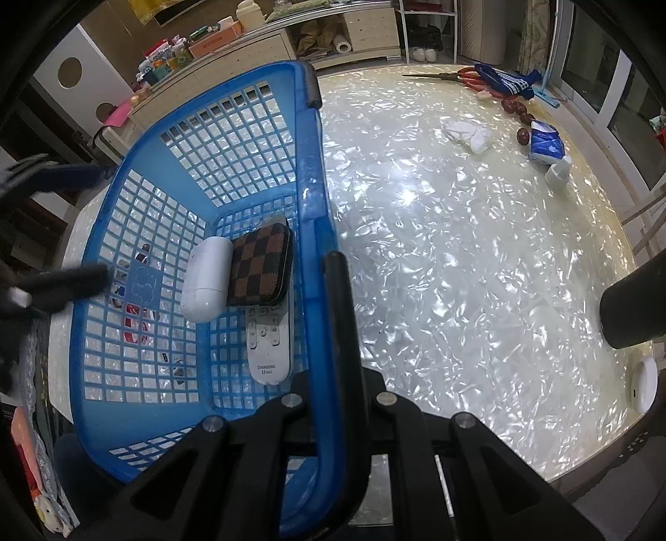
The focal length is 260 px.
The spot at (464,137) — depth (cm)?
22.7

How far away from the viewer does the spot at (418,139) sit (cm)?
25.2

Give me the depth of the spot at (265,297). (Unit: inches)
6.7

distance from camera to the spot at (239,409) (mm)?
197

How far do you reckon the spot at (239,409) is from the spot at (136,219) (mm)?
197

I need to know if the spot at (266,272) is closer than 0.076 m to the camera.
no

